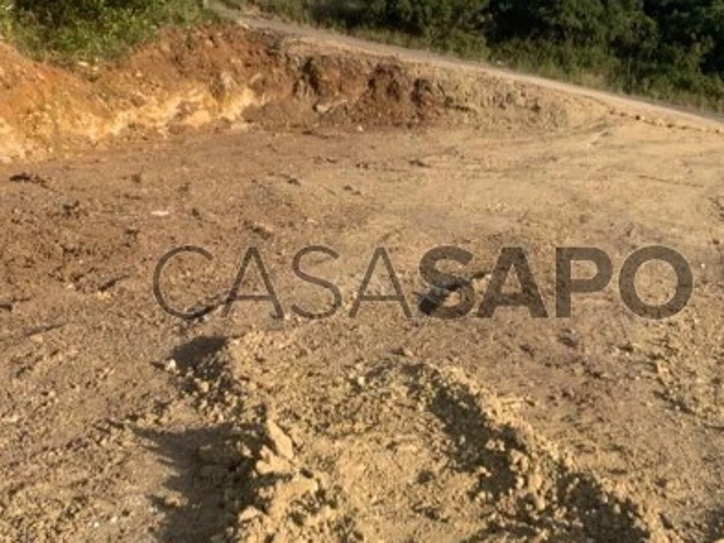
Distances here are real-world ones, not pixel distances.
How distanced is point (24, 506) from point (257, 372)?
1.51 metres

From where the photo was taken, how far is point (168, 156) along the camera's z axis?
1166 cm

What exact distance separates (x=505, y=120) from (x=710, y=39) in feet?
49.9

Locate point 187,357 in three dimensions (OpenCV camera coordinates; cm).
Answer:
(-100, 50, 551)

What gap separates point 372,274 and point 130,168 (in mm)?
4598

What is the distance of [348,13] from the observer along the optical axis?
27.2m

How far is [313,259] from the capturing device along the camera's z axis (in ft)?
24.7

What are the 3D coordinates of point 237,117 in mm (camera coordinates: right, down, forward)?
(-1811, -2258, 13957)

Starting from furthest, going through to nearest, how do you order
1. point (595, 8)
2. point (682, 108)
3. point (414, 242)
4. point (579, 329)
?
point (595, 8) > point (682, 108) > point (414, 242) > point (579, 329)

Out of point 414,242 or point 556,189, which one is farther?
point 556,189

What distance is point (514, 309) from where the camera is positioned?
21.0 feet

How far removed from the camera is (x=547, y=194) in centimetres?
980

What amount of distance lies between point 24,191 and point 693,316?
21.1ft

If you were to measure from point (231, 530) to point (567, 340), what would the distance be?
9.50ft

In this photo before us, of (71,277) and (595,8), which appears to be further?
(595,8)

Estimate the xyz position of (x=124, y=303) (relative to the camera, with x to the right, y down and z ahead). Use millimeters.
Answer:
(-1590, 219, 6452)

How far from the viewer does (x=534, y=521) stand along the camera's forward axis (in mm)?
3776

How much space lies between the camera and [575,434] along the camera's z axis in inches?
180

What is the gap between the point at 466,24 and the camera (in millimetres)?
26868

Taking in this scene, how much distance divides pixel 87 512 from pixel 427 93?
10985 millimetres

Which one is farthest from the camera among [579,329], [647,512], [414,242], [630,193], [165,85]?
[165,85]

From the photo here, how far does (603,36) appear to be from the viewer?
26.7m
